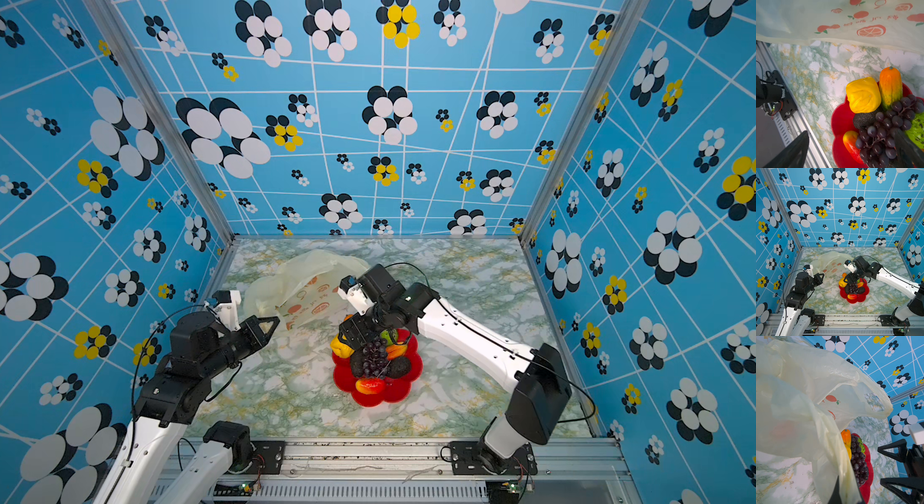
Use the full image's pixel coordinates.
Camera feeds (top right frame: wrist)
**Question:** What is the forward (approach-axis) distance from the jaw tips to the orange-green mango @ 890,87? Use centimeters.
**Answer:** About 9.1 centimeters

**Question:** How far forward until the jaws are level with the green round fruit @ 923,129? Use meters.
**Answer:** About 0.050 meters

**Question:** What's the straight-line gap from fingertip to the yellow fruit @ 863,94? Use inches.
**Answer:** About 3.6 inches

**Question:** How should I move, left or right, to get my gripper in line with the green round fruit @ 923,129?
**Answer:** Right

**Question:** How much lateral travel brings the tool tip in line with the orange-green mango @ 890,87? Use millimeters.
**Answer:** Right 76 millimeters

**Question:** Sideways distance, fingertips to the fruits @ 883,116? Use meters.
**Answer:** Right 0.067 meters

